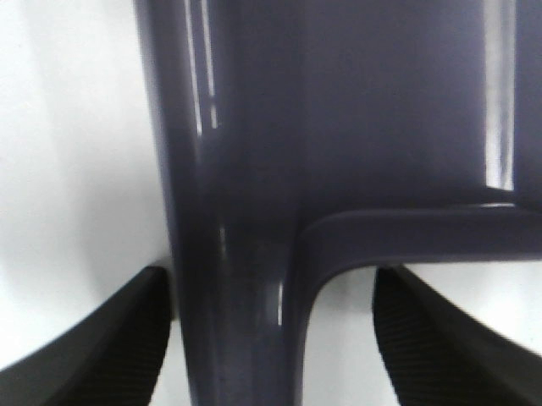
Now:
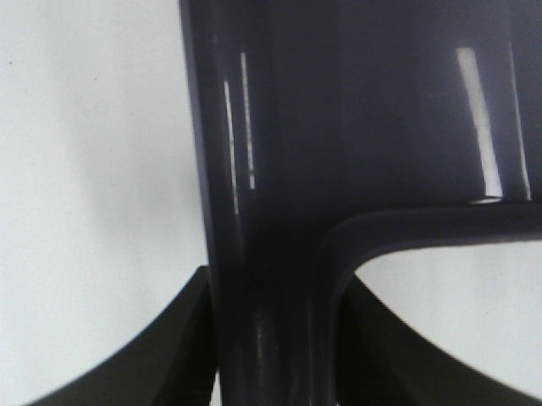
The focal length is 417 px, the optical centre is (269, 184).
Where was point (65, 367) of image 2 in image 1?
out of view
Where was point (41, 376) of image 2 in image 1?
out of view
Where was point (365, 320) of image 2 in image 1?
on the gripper
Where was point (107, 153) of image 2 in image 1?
out of view
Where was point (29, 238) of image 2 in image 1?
out of view
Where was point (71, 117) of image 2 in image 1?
out of view
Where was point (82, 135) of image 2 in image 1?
out of view
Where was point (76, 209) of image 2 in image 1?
out of view
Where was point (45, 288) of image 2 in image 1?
out of view
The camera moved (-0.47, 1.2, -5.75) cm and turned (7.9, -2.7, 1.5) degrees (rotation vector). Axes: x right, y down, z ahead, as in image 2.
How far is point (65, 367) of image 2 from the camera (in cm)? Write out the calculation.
Same point in image 1: out of view, so can't triangulate
Estimated depth ≈ 19.9 cm
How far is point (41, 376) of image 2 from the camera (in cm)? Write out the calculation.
Same point in image 1: out of view, so can't triangulate
Estimated depth ≈ 20.1 cm
